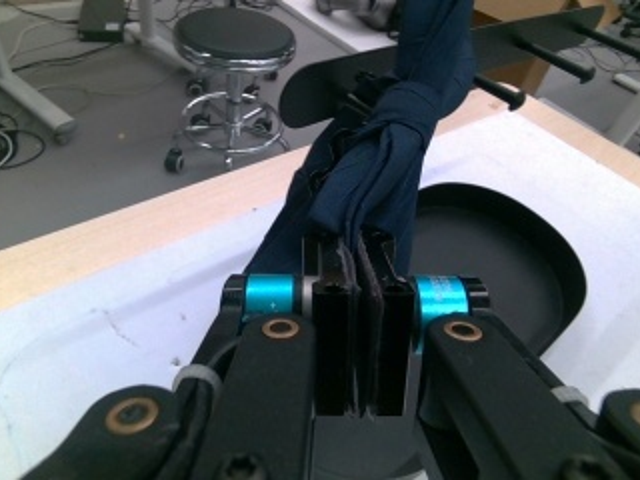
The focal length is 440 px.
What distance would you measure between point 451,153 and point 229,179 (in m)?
0.244

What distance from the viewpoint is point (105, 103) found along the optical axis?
155.4 cm

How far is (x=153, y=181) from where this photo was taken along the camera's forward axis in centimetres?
132.9

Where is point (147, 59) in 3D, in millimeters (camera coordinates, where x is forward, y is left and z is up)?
(1807, 735, 769)

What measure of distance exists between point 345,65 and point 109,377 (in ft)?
0.735

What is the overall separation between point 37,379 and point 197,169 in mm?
1209

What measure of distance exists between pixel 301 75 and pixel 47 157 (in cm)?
146.3

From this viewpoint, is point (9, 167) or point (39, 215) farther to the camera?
point (9, 167)

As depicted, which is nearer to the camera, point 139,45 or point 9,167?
point 9,167

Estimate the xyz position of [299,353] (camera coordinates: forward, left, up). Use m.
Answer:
(0.066, 0.003, -0.017)

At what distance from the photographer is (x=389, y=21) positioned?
2232 millimetres

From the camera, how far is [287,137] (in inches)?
60.57

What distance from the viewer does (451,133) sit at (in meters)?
0.512

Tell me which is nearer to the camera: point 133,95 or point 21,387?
point 21,387

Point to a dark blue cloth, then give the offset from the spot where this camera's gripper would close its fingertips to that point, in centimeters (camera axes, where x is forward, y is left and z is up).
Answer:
(385,151), offset (-0.4, -1.1, 3.0)

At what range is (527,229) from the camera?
0.390 m

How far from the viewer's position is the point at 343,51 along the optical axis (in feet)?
7.195

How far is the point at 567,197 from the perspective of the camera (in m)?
0.464
